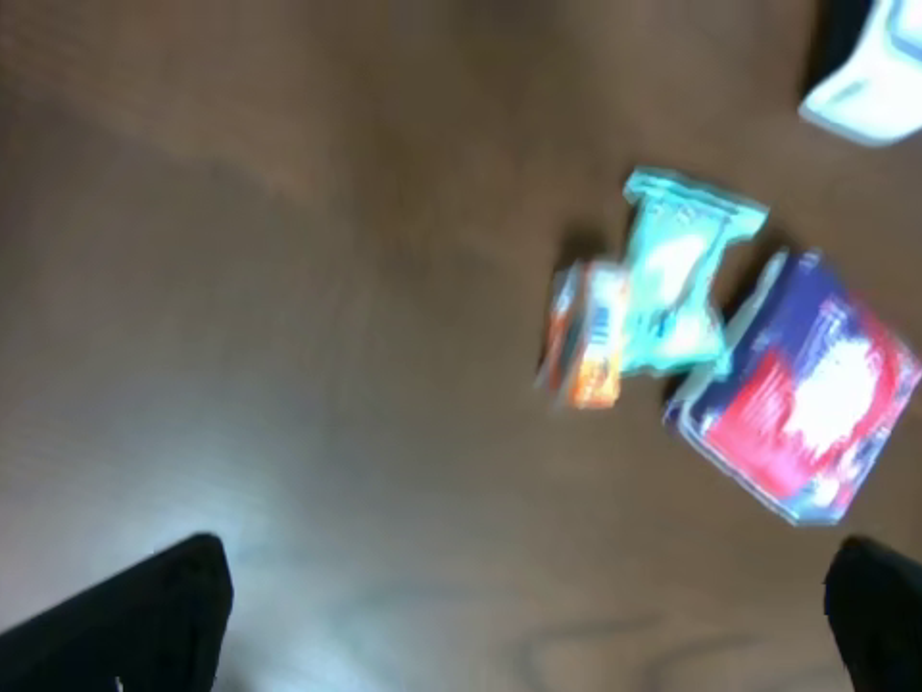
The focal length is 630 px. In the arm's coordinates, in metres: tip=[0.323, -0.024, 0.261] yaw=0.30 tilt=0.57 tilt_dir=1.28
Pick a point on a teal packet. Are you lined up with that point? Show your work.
Teal packet: at (679, 270)
Spot straight below the gripper: (364, 410)
Gap right in the image ≈ 0.177 m
Gap up in the image ≈ 0.084 m
Image right, in the arm's axes = (cos(yaw), sin(yaw)) = (cos(0.30), sin(0.30)) = (0.955, 0.296)
Image up, in the arm's axes = (-sin(yaw), cos(yaw)) = (-0.296, 0.955)
Move = gap right × image right + gap up × image up = 0.177 × (0.955, 0.296) + 0.084 × (-0.296, 0.955) = (0.144, 0.133) m
New position = tip + move = (0.323, -0.024) + (0.144, 0.133) = (0.467, 0.109) m
Distance to move = √(0.144² + 0.133²) = 0.196 m
Lined up (within 0.02 m)? 0.196 ≥ 0.02, so no
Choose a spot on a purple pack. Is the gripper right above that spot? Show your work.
Purple pack: at (801, 385)
Spot straight below the gripper: (364, 410)
Gap right in the image ≈ 0.244 m
Gap up in the image ≈ 0.015 m
Image right, in the arm's axes = (cos(yaw), sin(yaw)) = (cos(0.30), sin(0.30)) = (0.955, 0.296)
Image up, in the arm's axes = (-sin(yaw), cos(yaw)) = (-0.296, 0.955)
Move = gap right × image right + gap up × image up = 0.244 × (0.955, 0.296) + 0.015 × (-0.296, 0.955) = (0.229, 0.087) m
New position = tip + move = (0.323, -0.024) + (0.229, 0.087) = (0.552, 0.063) m
Distance to move = √(0.229² + 0.087²) = 0.245 m
Lined up (within 0.02 m)? 0.245 ≥ 0.02, so no
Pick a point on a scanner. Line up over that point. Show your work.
Scanner: at (907, 56)
Spot straight below the gripper: (364, 410)
Gap right in the image ≈ 0.319 m
Gap up in the image ≈ 0.220 m
Image right, in the arm's axes = (cos(yaw), sin(yaw)) = (cos(0.30), sin(0.30)) = (0.955, 0.296)
Image up, in the arm's axes = (-sin(yaw), cos(yaw)) = (-0.296, 0.955)
Move = gap right × image right + gap up × image up = 0.319 × (0.955, 0.296) + 0.220 × (-0.296, 0.955) = (0.240, 0.305) m
New position = tip + move = (0.323, -0.024) + (0.240, 0.305) = (0.563, 0.281) m
Distance to move = √(0.240² + 0.305²) = 0.388 m
Lined up to begin with (within 0.02 m)? 0.388 ≥ 0.02, so no
